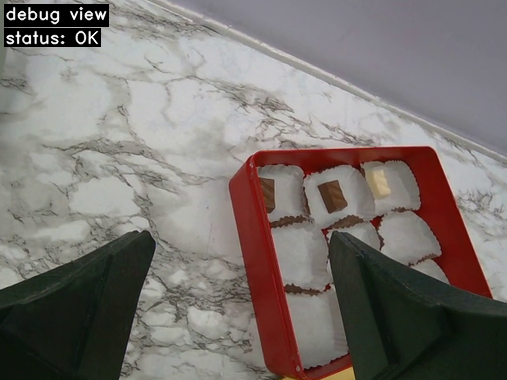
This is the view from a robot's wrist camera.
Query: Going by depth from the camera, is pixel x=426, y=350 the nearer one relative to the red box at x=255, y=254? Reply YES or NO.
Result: YES
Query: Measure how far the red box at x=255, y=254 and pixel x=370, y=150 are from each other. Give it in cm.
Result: 17.8
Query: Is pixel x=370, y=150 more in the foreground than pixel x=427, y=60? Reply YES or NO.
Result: YES
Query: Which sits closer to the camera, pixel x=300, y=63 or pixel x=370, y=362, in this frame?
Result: pixel x=370, y=362
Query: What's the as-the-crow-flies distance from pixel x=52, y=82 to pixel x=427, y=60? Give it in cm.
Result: 44.3
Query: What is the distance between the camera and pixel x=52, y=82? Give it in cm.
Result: 32.6
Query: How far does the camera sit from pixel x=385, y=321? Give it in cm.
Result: 8.8
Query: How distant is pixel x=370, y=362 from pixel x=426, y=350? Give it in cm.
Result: 3.7
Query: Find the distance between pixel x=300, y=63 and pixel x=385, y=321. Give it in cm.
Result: 42.8
